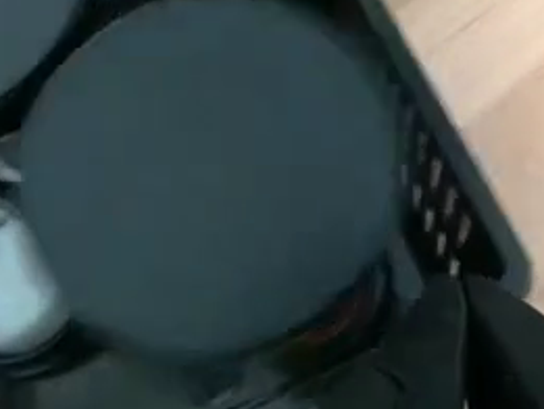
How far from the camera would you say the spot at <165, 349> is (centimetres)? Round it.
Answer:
8 centimetres
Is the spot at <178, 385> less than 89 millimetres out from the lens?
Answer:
No
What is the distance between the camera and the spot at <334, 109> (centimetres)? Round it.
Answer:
9 centimetres
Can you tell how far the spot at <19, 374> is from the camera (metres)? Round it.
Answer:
0.19 metres
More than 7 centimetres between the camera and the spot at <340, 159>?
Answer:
Yes
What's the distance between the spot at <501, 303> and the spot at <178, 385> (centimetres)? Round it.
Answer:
11 centimetres
